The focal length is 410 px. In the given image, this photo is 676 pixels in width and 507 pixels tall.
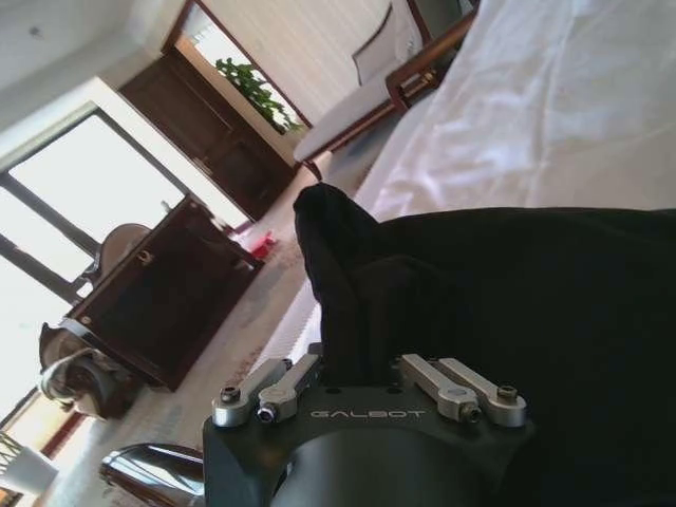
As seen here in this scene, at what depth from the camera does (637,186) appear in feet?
0.894

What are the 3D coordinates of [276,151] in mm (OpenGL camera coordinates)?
(-717, 1327, -5201)

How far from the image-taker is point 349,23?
355.2cm

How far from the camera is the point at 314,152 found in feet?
12.385

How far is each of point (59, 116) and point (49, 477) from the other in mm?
3237

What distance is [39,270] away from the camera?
3814 mm

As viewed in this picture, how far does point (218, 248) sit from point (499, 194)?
3.088 m

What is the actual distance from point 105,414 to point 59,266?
1717mm

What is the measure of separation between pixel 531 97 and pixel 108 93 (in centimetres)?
473.4

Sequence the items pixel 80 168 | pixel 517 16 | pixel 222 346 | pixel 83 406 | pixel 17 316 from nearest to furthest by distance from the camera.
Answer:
1. pixel 517 16
2. pixel 222 346
3. pixel 83 406
4. pixel 17 316
5. pixel 80 168

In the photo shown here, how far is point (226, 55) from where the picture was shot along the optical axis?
467.4 centimetres

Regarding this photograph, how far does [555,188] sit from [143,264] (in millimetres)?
2899

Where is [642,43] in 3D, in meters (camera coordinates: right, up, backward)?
(0.289, 0.200, -0.384)

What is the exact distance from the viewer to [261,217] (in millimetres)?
4894

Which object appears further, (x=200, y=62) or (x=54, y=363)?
(x=200, y=62)

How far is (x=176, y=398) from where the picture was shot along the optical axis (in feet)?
8.474

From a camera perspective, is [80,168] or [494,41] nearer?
[494,41]

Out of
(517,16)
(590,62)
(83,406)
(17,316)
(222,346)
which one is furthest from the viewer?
(17,316)

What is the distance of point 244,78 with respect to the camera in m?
5.496

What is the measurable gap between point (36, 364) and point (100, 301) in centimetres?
174.4

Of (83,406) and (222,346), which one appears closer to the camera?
(222,346)

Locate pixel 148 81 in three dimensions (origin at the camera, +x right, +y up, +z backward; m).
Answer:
(-2.004, 1.903, -4.457)

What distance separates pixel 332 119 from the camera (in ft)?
12.121
